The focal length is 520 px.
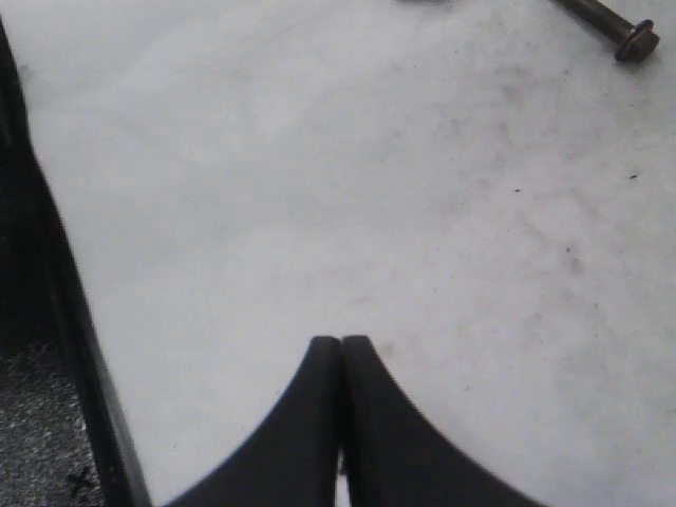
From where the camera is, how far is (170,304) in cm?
25.4

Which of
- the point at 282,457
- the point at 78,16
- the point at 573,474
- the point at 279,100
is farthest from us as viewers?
the point at 78,16

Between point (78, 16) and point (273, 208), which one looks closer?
point (273, 208)

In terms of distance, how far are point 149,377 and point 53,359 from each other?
0.165ft

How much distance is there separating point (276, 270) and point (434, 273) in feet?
0.246

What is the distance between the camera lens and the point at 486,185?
0.790 feet

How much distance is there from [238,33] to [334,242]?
13.8 cm

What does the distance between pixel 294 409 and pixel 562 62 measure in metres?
0.231

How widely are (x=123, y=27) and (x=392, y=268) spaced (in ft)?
0.724

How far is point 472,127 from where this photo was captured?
0.822 ft

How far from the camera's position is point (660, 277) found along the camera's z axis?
0.707 feet

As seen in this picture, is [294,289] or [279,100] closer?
[294,289]

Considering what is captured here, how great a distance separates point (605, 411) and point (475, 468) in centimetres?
16.8

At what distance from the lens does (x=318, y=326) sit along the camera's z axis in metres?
0.237

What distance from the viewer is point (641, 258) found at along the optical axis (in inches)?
8.62

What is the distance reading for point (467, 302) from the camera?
0.227 m

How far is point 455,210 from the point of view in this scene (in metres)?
0.240

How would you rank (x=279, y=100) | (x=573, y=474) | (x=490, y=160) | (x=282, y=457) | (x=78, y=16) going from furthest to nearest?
(x=78, y=16), (x=279, y=100), (x=490, y=160), (x=573, y=474), (x=282, y=457)

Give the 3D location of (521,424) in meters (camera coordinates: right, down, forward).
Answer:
(0.074, 0.078, 0.210)

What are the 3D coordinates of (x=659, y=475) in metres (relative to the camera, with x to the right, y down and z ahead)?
(0.121, 0.092, 0.196)

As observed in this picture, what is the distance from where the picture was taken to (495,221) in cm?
23.5

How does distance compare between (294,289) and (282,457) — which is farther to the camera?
(294,289)

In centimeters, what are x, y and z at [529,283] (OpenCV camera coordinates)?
(8.3, 2.3, 22.5)
